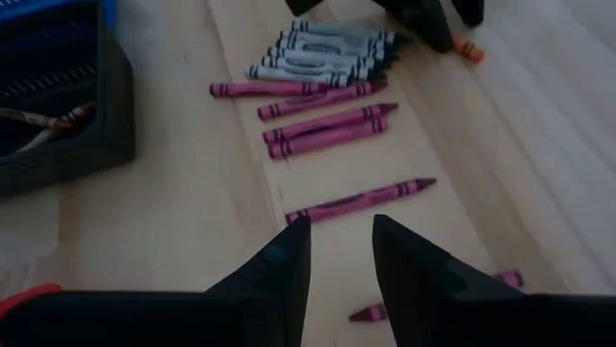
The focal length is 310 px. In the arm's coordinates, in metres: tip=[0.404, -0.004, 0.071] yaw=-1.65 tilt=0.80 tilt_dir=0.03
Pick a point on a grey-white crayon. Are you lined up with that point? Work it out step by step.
Grey-white crayon: pixel (283, 73)
Going straight down, the gripper lands at: (344, 263)
Offset right in the picture ≈ -0.038 m
Offset up in the picture ≈ 0.132 m
Picture right, in the arm's axes = (cos(yaw), sin(yaw)) = (cos(-1.65), sin(-1.65)) = (-0.079, -0.997)
Picture up, in the arm's axes = (-sin(yaw), cos(yaw)) = (0.997, -0.079)
Move = offset right · picture right + offset up · picture up = -0.038 · (-0.079, -0.997) + 0.132 · (0.997, -0.079) = (0.135, 0.027) m
Goal = tip + move = (0.404, -0.004) + (0.135, 0.027) = (0.539, 0.023) m
Length of the move = √(0.135² + 0.027²) = 0.138 m
Lined up (within 0.02 m)? 0.138 ≥ 0.02, so no
